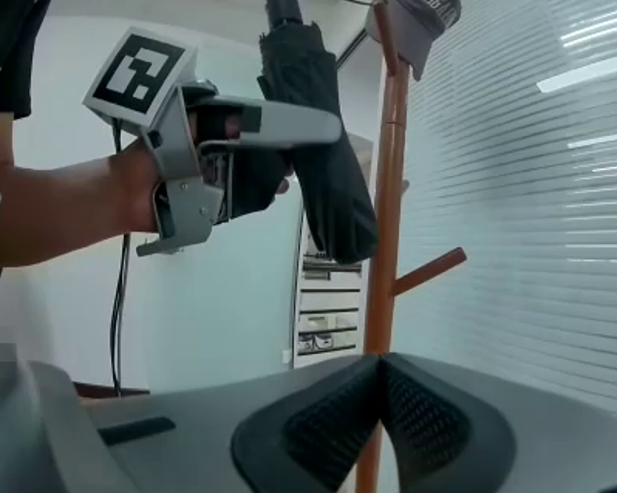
Question: Which is at less depth: the pole near (382,238) or the umbrella near (334,190)?
Answer: The umbrella, by the look of it.

Question: I want to know how far the spot at pixel (266,368) is from the camera. No need to be exact.
Answer: Somewhere near 1451 millimetres.

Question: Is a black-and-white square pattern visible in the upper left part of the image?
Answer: Yes, a black-and-white square pattern is visible there.

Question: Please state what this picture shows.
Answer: A person's hand with a grey gripper device holds a folded black umbrella beside a brown wooden stand with pegs, in a room with pale walls and blinds.

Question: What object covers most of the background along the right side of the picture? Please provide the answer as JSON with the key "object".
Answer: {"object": "window blinds"}

